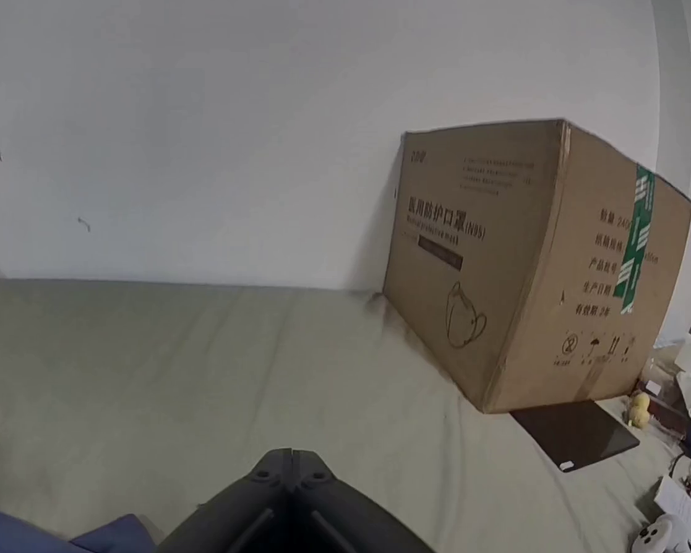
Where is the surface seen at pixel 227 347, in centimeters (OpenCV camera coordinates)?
(-22.1, 13.5, 63.0)

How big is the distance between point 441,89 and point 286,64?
0.466 m

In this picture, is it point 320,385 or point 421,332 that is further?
point 421,332

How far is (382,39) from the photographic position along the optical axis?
2.903ft

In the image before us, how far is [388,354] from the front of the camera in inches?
28.33

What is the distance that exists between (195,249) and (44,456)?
72.9 cm

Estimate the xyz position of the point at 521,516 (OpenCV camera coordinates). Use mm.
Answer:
(236, 291, 344)

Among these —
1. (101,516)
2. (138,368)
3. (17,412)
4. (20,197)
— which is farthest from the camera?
(20,197)

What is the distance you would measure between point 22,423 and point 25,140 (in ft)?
2.884

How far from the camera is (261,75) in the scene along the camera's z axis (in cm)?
84.4

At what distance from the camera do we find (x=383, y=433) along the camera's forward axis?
476 mm

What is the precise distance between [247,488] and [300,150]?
3.134ft

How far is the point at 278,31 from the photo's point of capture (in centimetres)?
81.3

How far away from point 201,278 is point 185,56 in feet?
2.113

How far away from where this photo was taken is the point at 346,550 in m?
0.060

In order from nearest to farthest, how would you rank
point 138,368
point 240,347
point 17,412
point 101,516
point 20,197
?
1. point 101,516
2. point 17,412
3. point 138,368
4. point 240,347
5. point 20,197

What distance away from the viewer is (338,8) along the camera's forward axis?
827 mm

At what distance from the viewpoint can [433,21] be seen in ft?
2.943

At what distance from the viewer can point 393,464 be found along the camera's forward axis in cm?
41.8

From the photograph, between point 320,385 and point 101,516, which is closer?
point 101,516

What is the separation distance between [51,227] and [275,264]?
707 mm

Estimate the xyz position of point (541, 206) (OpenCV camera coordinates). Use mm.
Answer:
(298, -108, 482)

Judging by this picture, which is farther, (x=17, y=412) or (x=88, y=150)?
(x=88, y=150)
